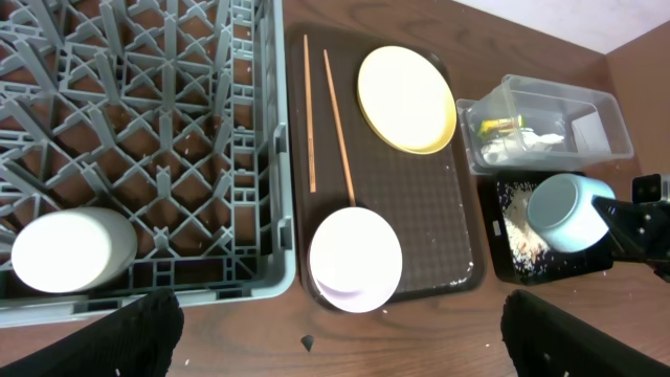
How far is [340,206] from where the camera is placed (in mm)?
453

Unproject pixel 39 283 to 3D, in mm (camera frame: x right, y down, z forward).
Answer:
(-204, 64, 230)

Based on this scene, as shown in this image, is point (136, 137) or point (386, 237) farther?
point (386, 237)

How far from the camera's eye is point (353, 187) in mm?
467

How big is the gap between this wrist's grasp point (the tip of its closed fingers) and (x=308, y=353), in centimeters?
33.7

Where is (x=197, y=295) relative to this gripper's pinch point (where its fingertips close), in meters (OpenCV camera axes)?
(-0.111, 0.051, 0.174)

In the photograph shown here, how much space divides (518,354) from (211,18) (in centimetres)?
48.0

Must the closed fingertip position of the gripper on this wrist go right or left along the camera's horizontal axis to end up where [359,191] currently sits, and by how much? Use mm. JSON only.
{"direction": "right", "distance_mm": 31}

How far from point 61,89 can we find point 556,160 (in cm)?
70.3

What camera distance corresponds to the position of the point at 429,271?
19.21 inches

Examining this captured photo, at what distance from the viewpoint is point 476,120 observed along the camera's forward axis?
0.583 metres

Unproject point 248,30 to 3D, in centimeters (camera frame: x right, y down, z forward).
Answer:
(-11.8, -21.0, 45.0)

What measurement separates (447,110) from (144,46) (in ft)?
1.459

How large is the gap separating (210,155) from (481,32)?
1.986ft

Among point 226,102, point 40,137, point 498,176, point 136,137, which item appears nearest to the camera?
point 40,137

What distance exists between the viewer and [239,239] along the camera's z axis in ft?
1.253

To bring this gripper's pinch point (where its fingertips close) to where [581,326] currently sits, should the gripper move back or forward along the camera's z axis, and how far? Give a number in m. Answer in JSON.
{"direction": "back", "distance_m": 0.026}

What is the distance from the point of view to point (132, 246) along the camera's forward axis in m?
0.310

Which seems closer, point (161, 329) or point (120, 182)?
point (161, 329)

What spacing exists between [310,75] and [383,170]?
0.171 metres

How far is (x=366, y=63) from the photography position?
51.7 centimetres

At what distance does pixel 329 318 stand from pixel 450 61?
501 millimetres

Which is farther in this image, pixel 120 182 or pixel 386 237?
pixel 386 237

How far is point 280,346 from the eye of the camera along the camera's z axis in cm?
38.2

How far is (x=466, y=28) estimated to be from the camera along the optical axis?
0.675m

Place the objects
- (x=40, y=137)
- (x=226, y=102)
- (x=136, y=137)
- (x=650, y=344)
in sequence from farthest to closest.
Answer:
(x=650, y=344)
(x=226, y=102)
(x=136, y=137)
(x=40, y=137)

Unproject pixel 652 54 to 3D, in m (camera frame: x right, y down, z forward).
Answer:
(0.770, -0.328, 0.824)
